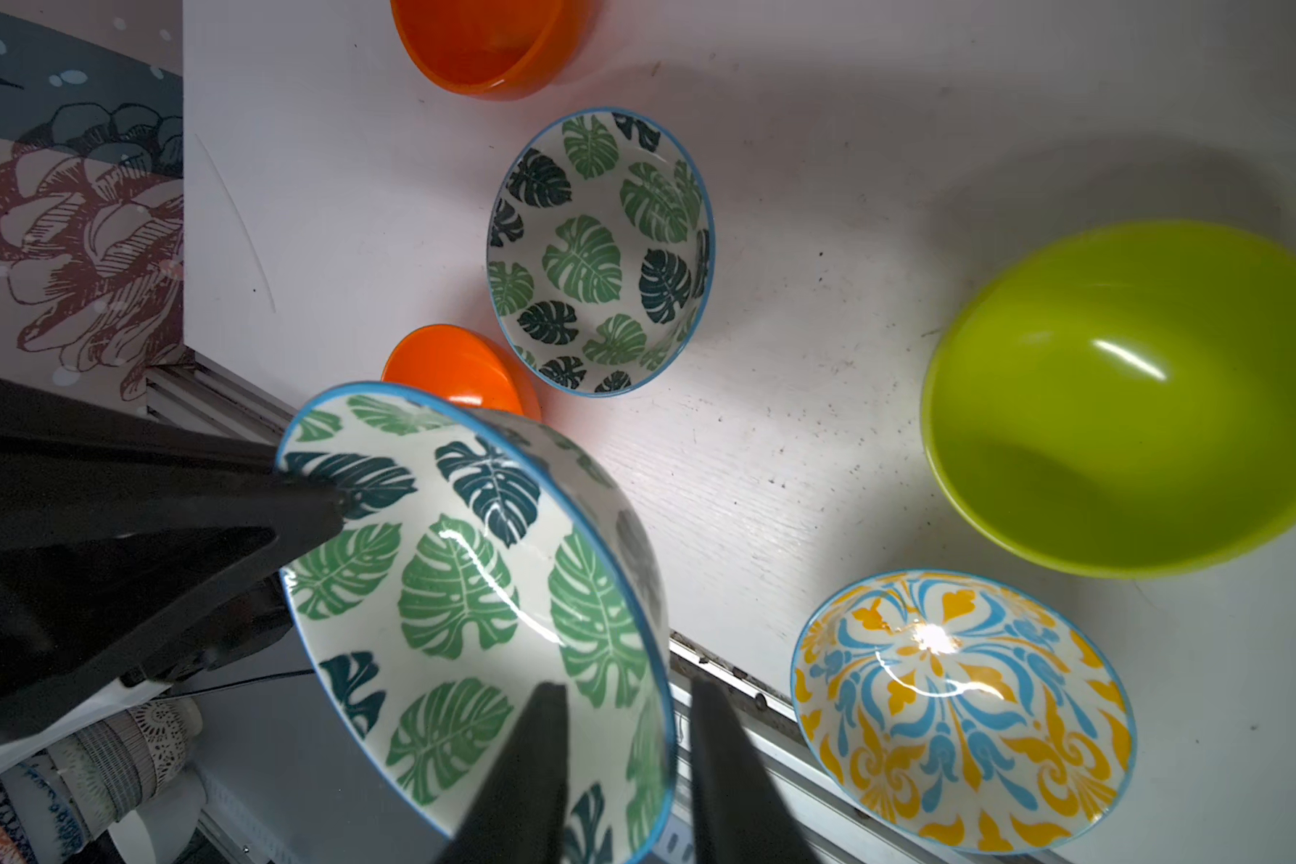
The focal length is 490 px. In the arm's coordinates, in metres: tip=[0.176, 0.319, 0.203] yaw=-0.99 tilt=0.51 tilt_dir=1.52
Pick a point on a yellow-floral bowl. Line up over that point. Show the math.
Yellow-floral bowl: pixel (968, 723)
Going straight down, the gripper lands at: (772, 473)
Offset right in the image: about 0.100 m
Offset up in the image: about -0.106 m
Image right, in the arm's axes = (cos(yaw), sin(yaw)) = (cos(-0.99), sin(-0.99)) = (0.549, -0.836)
Image up, in the arm's axes = (-sin(yaw), cos(yaw)) = (0.836, 0.549)
Move = offset right * image right + offset up * image up = 0.100 * (0.549, -0.836) + (-0.106) * (0.836, 0.549) = (-0.034, -0.142) m
Goal = tip + move = (0.176, 0.319) + (-0.034, -0.142) = (0.142, 0.177) m
Distance to move = sqrt((-0.034)^2 + (-0.142)^2) = 0.146 m
Lined up to begin with (within 0.02 m)? 0.146 >= 0.02, so no
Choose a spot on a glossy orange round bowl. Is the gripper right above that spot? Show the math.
Glossy orange round bowl: pixel (489, 49)
Going straight down, the gripper lands at: (772, 473)
Offset right in the image: about -0.150 m
Offset up in the image: about 0.209 m
Image right, in the arm's axes = (cos(yaw), sin(yaw)) = (cos(-0.99), sin(-0.99)) = (0.549, -0.836)
Image up, in the arm's axes = (-sin(yaw), cos(yaw)) = (0.836, 0.549)
Move = offset right * image right + offset up * image up = -0.150 * (0.549, -0.836) + 0.209 * (0.836, 0.549) = (0.092, 0.240) m
Goal = tip + move = (0.176, 0.319) + (0.092, 0.240) = (0.268, 0.559) m
Distance to move = sqrt(0.092^2 + 0.240^2) = 0.257 m
Lined up (within 0.02 m)? 0.257 >= 0.02, so no
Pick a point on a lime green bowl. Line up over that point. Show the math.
Lime green bowl: pixel (1123, 385)
Going straight down, the gripper lands at: (772, 473)
Offset right in the image: about 0.134 m
Offset up in the image: about 0.051 m
Image right, in the arm's axes = (cos(yaw), sin(yaw)) = (cos(-0.99), sin(-0.99)) = (0.549, -0.836)
Image up, in the arm's axes = (-sin(yaw), cos(yaw)) = (0.836, 0.549)
Move = offset right * image right + offset up * image up = 0.134 * (0.549, -0.836) + 0.051 * (0.836, 0.549) = (0.116, -0.084) m
Goal = tip + move = (0.176, 0.319) + (0.116, -0.084) = (0.292, 0.235) m
Distance to move = sqrt(0.116^2 + (-0.084)^2) = 0.143 m
Lined up to begin with (within 0.02 m)? 0.143 >= 0.02, so no
